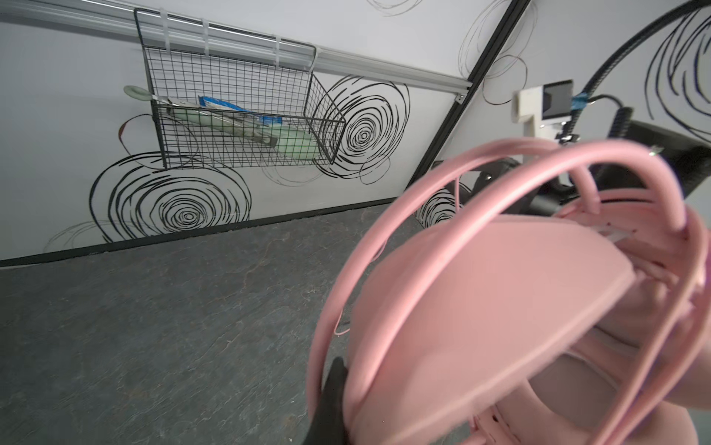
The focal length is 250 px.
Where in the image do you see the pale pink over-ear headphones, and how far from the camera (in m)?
(480, 300), 0.057 m

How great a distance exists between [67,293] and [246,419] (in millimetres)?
401

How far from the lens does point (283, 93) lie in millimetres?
495

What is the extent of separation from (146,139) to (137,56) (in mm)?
139

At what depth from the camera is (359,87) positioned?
60.0 cm

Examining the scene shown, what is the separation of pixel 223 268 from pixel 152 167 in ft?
0.802

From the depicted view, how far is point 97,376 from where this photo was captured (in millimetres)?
405

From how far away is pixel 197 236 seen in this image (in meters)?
0.637

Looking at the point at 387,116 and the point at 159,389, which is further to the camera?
the point at 387,116

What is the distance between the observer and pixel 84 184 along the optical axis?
1.548 feet

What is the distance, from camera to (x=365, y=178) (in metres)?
0.850

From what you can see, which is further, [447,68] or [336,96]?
[447,68]

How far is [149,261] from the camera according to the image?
1.777 ft

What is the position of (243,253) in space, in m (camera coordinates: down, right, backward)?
(0.063, -0.278, -0.627)

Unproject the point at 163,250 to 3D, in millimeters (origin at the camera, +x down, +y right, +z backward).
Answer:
(51, -434, -566)

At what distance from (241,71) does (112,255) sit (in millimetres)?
453

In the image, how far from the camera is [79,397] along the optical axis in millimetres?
384

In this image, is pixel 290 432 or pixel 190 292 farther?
pixel 190 292
